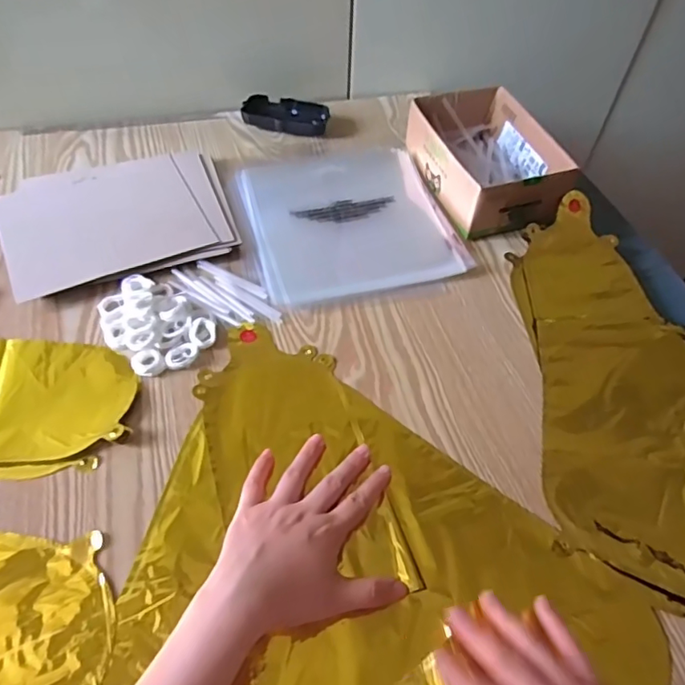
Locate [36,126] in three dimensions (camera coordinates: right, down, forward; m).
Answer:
(-0.382, -0.271, 0.704)

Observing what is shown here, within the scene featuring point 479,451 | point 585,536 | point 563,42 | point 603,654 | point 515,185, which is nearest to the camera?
point 603,654

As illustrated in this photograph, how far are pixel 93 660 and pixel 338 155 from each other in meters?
0.58

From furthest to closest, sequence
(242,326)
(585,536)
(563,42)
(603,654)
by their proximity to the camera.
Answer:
(563,42), (242,326), (585,536), (603,654)

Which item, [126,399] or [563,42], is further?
[563,42]

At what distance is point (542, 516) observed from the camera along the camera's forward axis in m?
0.42

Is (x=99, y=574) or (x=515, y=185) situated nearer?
(x=99, y=574)

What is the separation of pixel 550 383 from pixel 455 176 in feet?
0.82

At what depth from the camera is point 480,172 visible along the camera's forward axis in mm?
656

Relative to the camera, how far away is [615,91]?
91.7 cm

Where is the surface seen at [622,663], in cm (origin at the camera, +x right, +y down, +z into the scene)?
(18.8, 21.4, 36.4)

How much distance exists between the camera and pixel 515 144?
0.67m

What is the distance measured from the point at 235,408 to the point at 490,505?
222 mm

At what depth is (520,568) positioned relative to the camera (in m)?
0.40

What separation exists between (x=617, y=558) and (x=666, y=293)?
1.155 ft

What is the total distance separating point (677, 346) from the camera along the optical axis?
531mm

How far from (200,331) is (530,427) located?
306 mm

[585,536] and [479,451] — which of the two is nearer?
[585,536]

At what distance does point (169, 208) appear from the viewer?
60.9cm

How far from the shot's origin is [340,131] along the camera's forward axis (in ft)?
2.44

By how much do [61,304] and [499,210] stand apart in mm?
455

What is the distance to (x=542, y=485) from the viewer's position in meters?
0.44

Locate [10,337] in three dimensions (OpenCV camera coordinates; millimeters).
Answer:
(-303, -5, 515)
